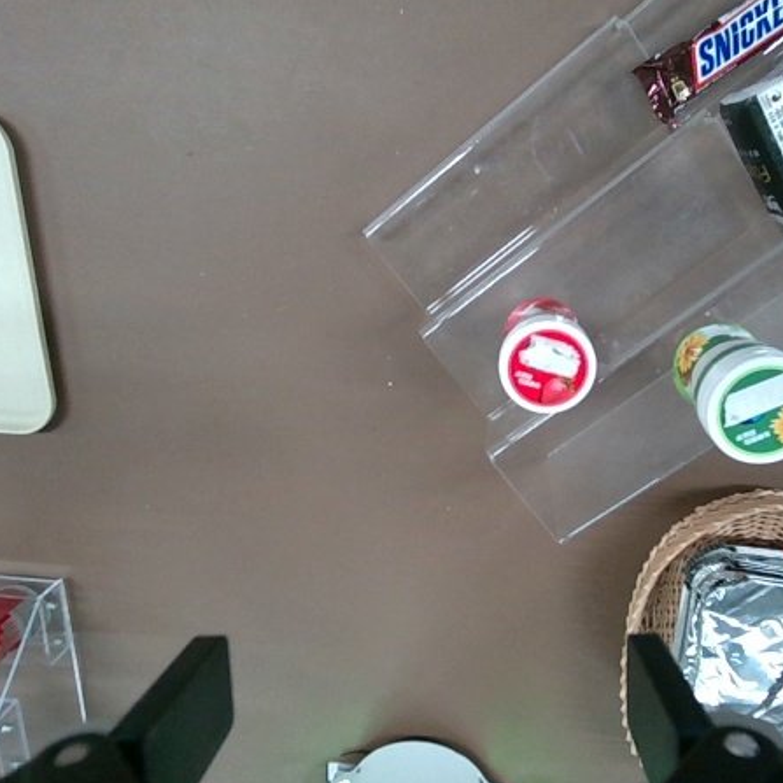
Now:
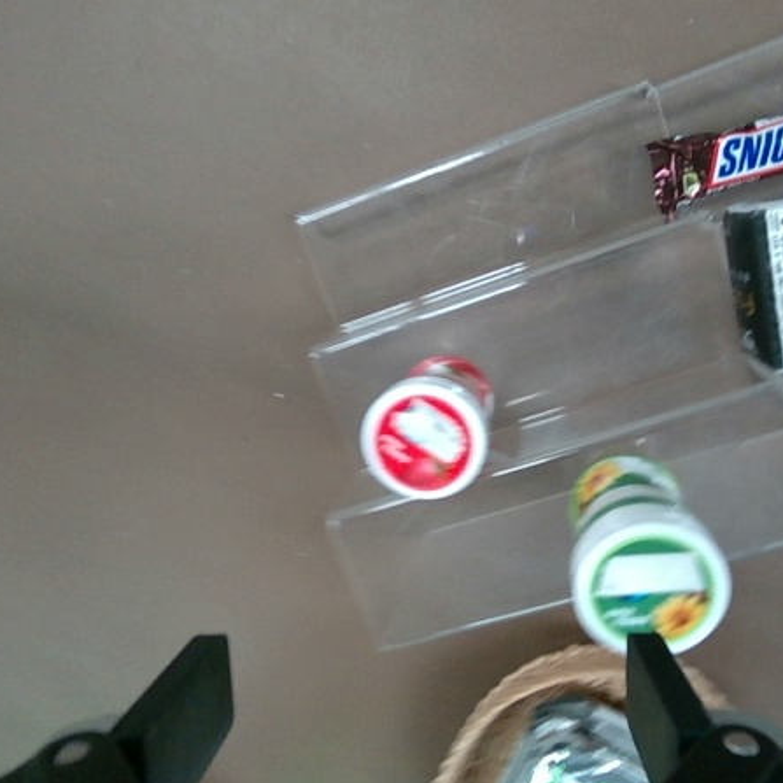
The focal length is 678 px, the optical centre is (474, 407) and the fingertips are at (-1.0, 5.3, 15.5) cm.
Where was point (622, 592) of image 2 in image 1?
[744, 419]
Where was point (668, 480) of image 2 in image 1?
[745, 333]
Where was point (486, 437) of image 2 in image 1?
[592, 347]
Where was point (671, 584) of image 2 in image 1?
[778, 400]
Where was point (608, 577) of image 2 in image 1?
[729, 411]
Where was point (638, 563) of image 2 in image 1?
[748, 393]
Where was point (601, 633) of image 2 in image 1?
[737, 455]
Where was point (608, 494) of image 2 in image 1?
[704, 357]
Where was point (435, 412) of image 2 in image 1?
[549, 341]
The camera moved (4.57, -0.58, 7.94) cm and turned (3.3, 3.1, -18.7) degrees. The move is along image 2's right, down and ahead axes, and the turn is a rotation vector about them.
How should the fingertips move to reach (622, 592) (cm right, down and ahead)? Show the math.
Same point in image 1: (744, 419)
Lens distortion: small
Corrected for the turn = (744, 419) rotated by (-3.3, -3.1, 18.7) degrees = (681, 536)
Shift in x = 681 − 622 = 59 px
Pixels from centre = 681 − 474 = 207 px
Depth = (focal length × move right − pixels from centre × move ahead) ÷ shift = (678 × 4.57 − 207 × 7.94) ÷ 59 = (3098.46 − 1643.58) ÷ 59 = 1454.88 ÷ 59 = 24.7 cm
Right of the camera = (x − centre x) × depth ÷ focal length = (622 − 474) × 24.7 ÷ 678 = 5.4 cm
Down from the camera = (y − centre y) × depth ÷ focal length = (592 − 407) × 24.7 ÷ 678 = 6.7 cm
From the fingertips = (right, down, depth) − fingertips = (5.4, 6.7, 24.7) − (-1.0, 5.3, 15.5) = (6.4, 1.4, 9.2) cm
Between the fingers? no
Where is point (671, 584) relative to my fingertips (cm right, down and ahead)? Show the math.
Same point in image 1: (778, 400)
Lens distortion: small
Corrected for the turn = (778, 400) rotated by (-3.3, -3.1, 18.7) degrees = (717, 529)
Shift in y = 529 − 584 = -55 px
Pixels from centre = 529 − 407 = 122 px
Depth = (focal length × move down − pixels from centre × move ahead) ÷ shift = (678 × (-0.58) − 122 × 7.94) ÷ (-55) = (-393.24 − 968.68) ÷ (-55) = -1361.92 ÷ (-55) = 24.8 cm
Right of the camera = (x − centre x) × depth ÷ focal length = (671 − 474) × 24.8 ÷ 678 = 7.2 cm
Down from the camera = (y − centre y) × depth ÷ focal length = (584 − 407) × 24.8 ÷ 678 = 6.5 cm
From the fingertips = (right, down, depth) − fingertips = (7.2, 6.5, 24.8) − (-1.0, 5.3, 15.5) = (8.2, 1.2, 9.3) cm
Between the fingers? no
